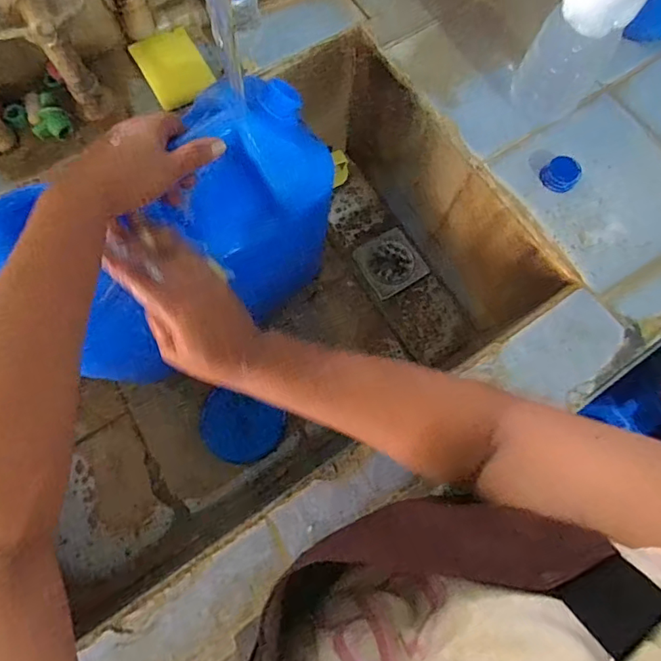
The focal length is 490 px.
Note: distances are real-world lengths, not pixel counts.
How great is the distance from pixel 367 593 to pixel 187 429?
0.526 meters

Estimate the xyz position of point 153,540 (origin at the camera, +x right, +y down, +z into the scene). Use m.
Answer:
(-0.240, 0.273, 0.735)

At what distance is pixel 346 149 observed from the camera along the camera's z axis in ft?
2.772

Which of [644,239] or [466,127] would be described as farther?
[466,127]

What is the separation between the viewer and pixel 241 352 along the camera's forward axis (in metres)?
0.403

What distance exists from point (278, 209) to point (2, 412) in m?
0.285

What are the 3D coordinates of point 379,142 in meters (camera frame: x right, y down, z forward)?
(0.079, -0.303, 0.746)

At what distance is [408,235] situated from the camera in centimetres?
82.6

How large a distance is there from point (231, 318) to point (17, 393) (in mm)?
182

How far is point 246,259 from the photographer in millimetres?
505

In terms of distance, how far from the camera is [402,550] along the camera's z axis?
0.296 meters

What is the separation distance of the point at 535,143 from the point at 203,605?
0.570 m

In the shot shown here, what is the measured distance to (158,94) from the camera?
20.93 inches

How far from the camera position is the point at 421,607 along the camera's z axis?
26.9cm

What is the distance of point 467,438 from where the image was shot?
0.360 metres

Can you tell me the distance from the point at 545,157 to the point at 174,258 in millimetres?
436

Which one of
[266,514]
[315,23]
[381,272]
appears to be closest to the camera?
[266,514]

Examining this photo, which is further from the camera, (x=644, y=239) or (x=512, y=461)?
(x=644, y=239)

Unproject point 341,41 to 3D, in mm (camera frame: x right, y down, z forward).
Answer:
(16, -388, 601)

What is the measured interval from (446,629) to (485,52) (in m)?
0.624

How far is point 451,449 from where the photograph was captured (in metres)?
0.365

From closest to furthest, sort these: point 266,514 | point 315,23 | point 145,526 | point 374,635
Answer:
1. point 374,635
2. point 266,514
3. point 315,23
4. point 145,526
